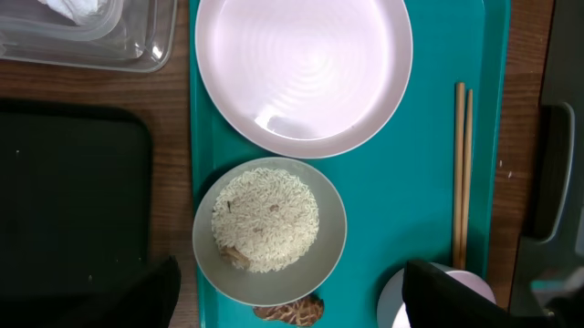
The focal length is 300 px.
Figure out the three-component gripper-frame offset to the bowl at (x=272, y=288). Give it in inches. The fingertips need to go 0.7 in to the left, 5.3 in down and 4.4 in forward.
